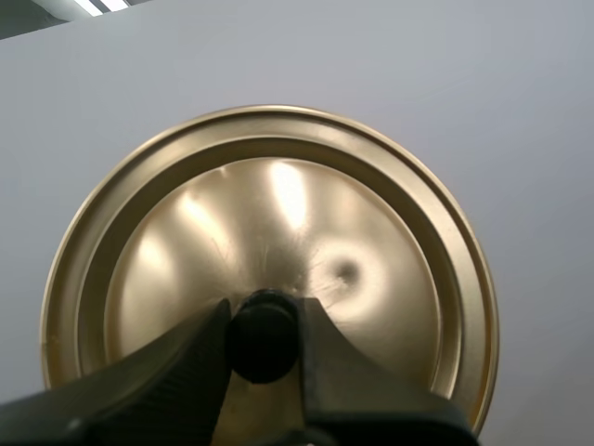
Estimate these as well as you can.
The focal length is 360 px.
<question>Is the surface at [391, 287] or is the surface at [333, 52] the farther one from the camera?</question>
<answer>The surface at [333, 52].</answer>
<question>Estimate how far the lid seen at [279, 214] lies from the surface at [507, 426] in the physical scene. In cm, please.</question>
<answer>44.4 cm.</answer>
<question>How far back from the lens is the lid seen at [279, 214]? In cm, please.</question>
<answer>14.6 cm.</answer>
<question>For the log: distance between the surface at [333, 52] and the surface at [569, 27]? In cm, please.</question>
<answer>22.9 cm.</answer>
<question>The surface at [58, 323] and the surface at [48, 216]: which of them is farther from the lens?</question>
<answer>The surface at [48, 216].</answer>
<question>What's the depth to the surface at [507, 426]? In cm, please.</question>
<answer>42.1 cm.</answer>
